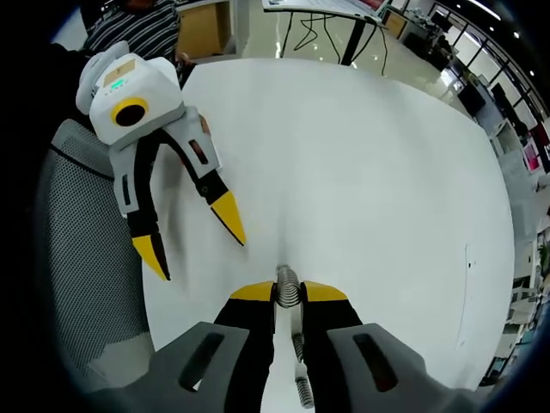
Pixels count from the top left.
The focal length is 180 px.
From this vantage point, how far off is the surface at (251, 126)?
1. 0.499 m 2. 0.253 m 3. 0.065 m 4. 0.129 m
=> 2
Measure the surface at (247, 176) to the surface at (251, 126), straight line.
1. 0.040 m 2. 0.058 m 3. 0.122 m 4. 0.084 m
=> 4
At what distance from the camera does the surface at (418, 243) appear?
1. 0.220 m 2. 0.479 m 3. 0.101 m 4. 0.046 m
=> 1
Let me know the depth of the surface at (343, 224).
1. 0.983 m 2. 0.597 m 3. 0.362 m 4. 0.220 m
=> 4
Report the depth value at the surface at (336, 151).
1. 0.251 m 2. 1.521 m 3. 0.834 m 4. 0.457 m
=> 1
